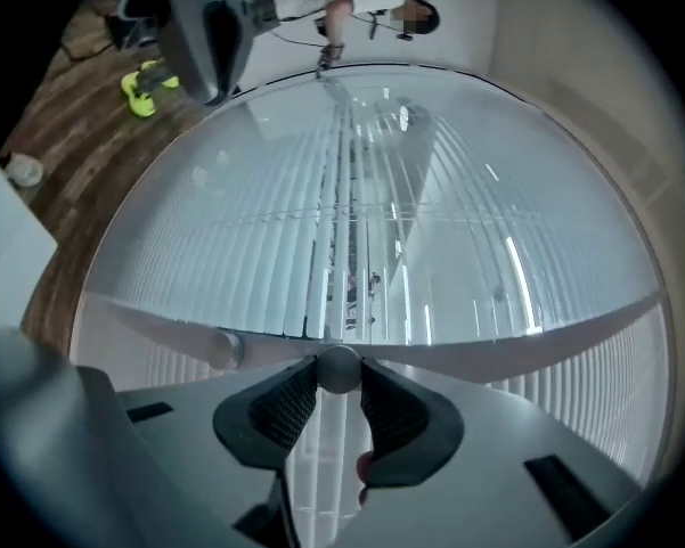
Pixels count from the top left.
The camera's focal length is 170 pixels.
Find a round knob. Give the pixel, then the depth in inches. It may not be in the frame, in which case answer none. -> (339, 369), 4.2in
